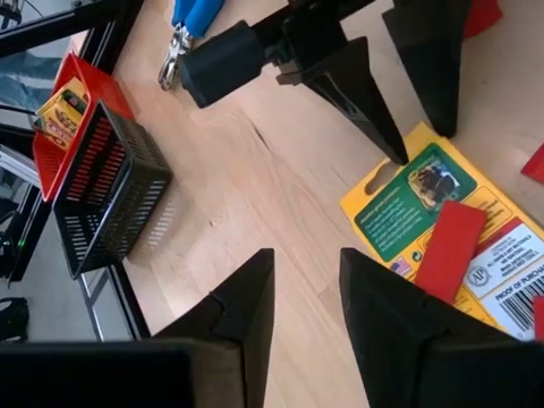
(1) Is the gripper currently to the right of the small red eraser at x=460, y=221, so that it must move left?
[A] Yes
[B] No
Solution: B
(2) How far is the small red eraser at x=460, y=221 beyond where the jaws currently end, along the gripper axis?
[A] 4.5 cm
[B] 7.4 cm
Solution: B
